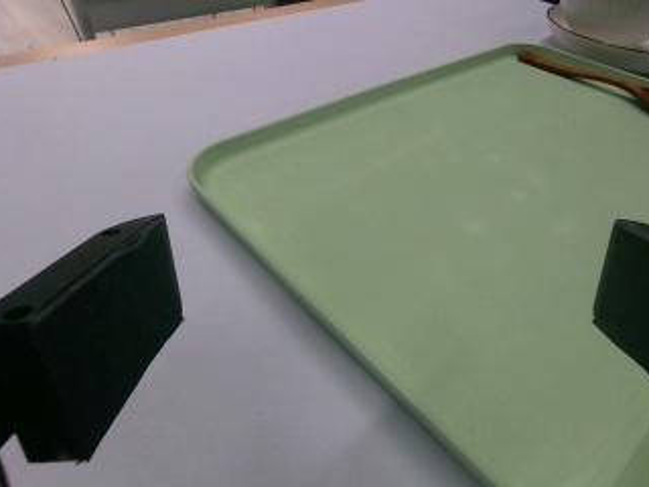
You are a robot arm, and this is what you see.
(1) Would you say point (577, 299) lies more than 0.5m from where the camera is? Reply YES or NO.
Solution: NO
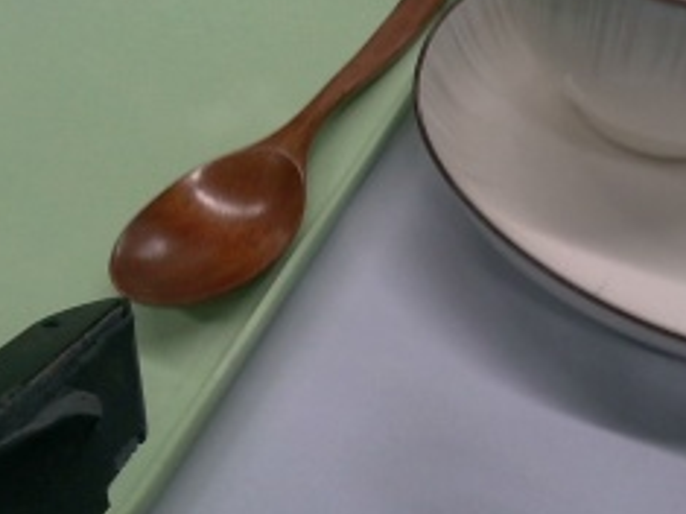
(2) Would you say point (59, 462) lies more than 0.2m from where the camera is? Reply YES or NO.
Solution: NO
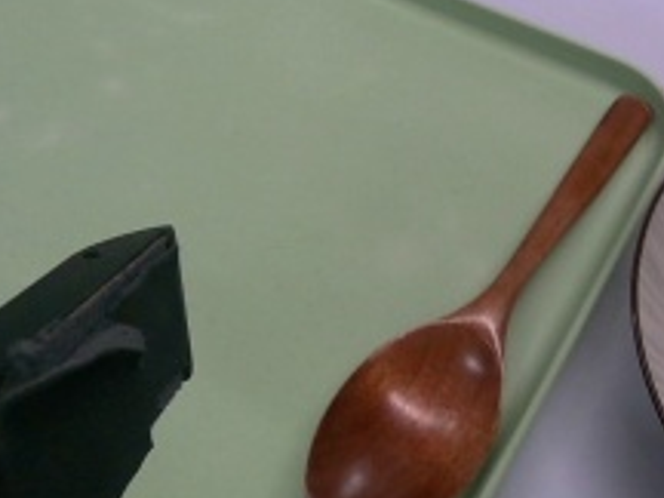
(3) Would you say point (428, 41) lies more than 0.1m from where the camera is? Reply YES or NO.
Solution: YES
